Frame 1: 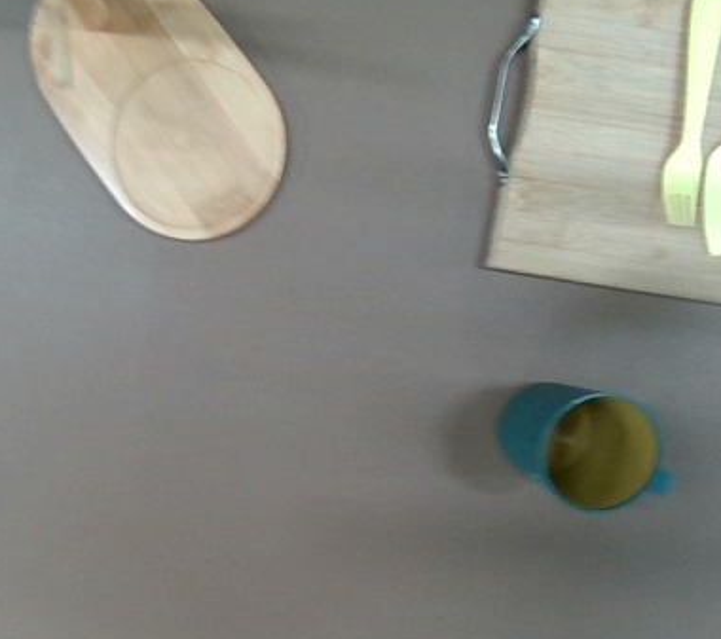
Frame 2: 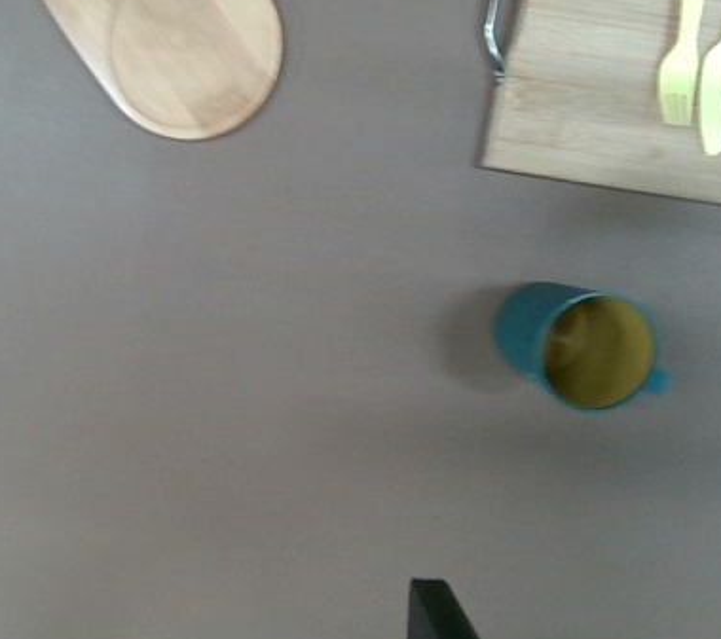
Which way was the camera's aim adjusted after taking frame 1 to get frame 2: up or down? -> down
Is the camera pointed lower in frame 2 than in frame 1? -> yes
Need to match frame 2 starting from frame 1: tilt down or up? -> down
